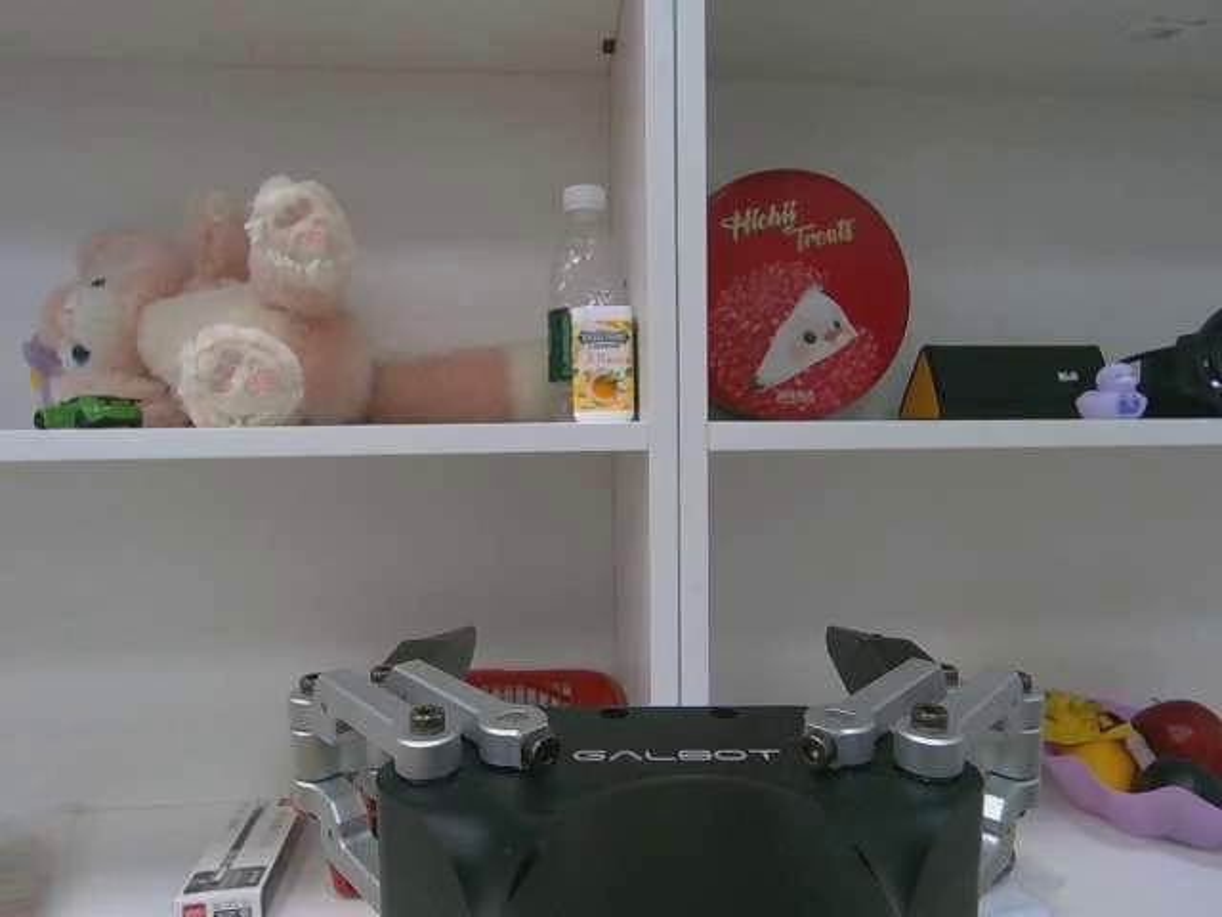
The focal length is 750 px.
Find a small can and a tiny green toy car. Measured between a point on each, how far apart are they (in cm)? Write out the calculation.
Small can: at (604, 348), depth ≈ 50.9 cm
Tiny green toy car: at (86, 411), depth ≈ 49.6 cm
Difference across the image ≈ 34.7 cm
Depth difference = 50.9 − 49.6 = 1.3 cm
Distance = √(difference across the image² + depth difference²) = √(34.7² + 1.3²) = 34.7 cm
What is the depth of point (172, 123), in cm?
65.4
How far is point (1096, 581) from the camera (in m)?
0.770
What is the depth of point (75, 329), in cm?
56.5
